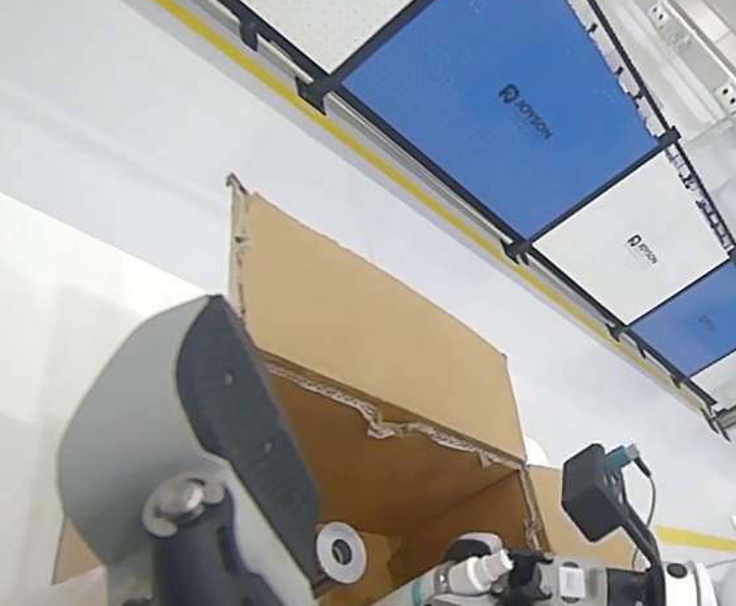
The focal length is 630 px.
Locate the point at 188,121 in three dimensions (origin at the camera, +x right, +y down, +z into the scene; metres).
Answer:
(-0.477, -0.497, 1.877)

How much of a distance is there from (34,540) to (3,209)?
0.826ft

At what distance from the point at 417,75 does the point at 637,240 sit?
1.596m

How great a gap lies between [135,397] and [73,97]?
1.705 metres

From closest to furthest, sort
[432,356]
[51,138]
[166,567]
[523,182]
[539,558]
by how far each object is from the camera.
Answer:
[166,567] < [539,558] < [432,356] < [51,138] < [523,182]

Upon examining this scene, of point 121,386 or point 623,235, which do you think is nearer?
point 121,386

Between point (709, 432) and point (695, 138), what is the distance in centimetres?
304.1

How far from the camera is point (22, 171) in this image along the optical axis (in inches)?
54.43

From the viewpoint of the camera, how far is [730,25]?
237.43 inches

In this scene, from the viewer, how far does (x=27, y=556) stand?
0.410 meters

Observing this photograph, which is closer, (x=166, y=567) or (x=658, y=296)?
(x=166, y=567)

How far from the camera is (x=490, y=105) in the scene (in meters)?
2.595

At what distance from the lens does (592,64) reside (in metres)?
2.466

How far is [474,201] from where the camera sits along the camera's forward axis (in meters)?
2.970

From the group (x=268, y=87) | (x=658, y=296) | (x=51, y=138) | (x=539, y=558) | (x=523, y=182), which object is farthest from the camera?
(x=658, y=296)

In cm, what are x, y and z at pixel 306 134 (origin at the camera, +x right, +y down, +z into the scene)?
(-20.6, -59.3, 231.1)

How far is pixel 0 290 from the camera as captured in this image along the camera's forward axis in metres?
0.499

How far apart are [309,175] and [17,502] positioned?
6.025 ft

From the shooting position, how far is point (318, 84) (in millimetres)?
2468

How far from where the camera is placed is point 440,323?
21.88 inches

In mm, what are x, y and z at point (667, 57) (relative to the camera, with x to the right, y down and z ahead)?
(3021, -2575, 5899)

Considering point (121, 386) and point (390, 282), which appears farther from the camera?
point (390, 282)

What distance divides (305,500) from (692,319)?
425.6 cm
